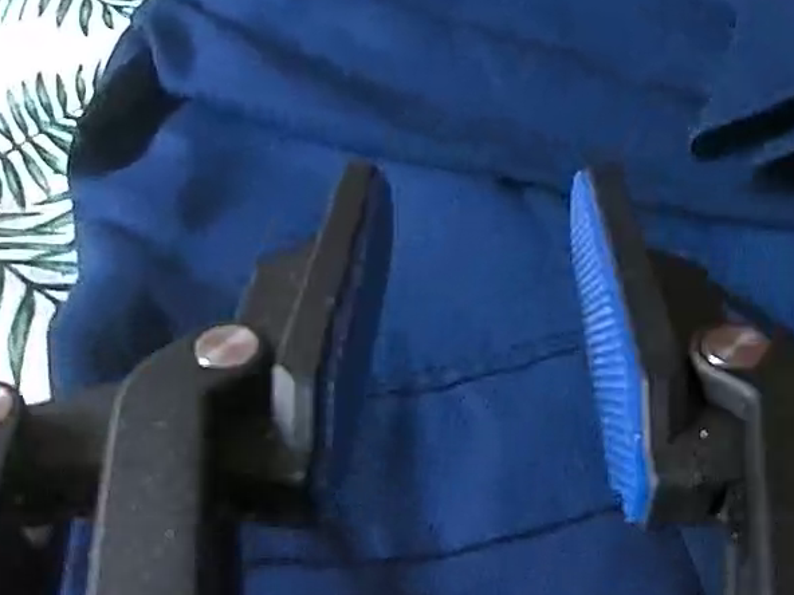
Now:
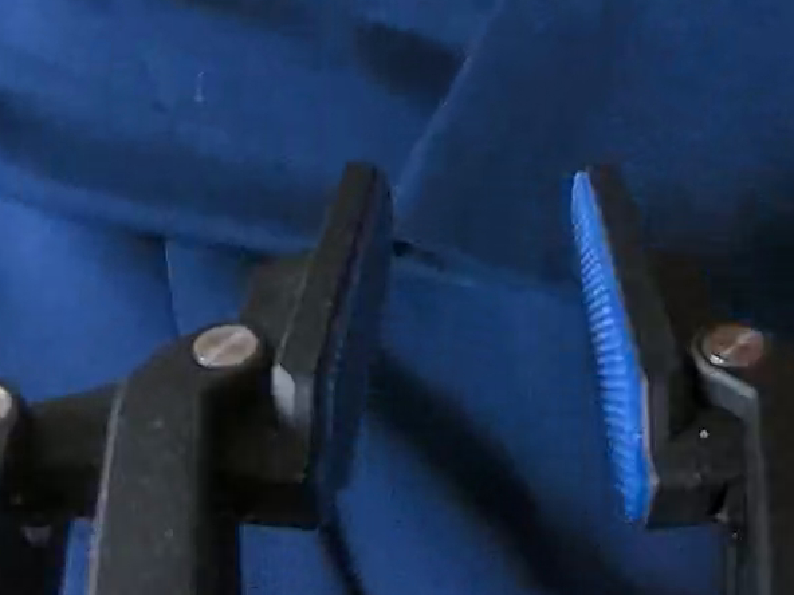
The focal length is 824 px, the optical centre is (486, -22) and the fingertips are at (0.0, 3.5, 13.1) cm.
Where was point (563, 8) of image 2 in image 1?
[769, 98]
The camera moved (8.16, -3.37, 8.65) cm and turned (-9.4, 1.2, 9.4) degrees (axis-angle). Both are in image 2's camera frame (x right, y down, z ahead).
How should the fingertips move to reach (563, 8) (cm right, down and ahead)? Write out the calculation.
Match in image 1: (769, 98)
Lens distortion: too large to triangulate
Depth by eye: about 18.2 cm
Right of the camera = (x - centre x) * depth / focal length = (563 - 486) * 18.2 / 824 = 1.7 cm
Down from the camera = (y - centre y) * depth / focal length = (8 - (-22)) * 18.2 / 824 = 0.7 cm
From the fingertips = (right, down, depth) - fingertips = (1.7, 0.7, 18.2) - (0.0, 3.5, 13.1) = (1.7, -2.8, 5.1) cm
Would closing now pinch that exact spot? no
